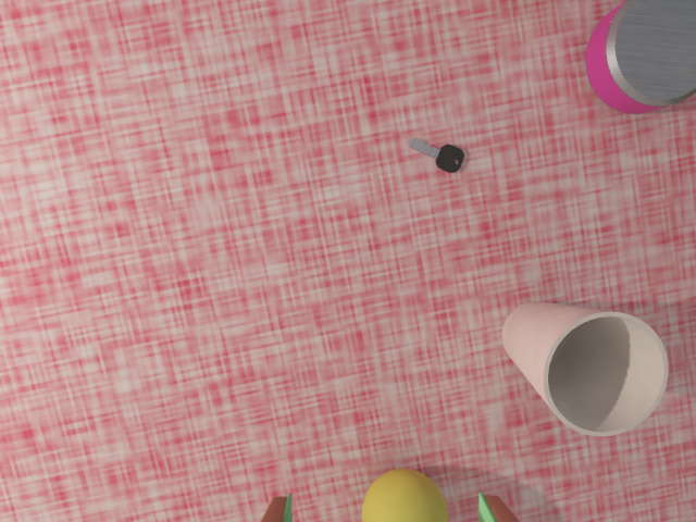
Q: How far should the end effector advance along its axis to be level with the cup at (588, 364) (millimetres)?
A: 229 millimetres
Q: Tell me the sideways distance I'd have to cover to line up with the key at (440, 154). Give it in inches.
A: 2.5 inches to the right
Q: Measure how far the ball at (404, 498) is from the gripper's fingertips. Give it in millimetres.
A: 243 millimetres
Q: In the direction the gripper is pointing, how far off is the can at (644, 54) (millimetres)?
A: 224 millimetres
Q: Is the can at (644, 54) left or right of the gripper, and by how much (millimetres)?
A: 203 millimetres to the right
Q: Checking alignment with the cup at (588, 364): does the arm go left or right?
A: right
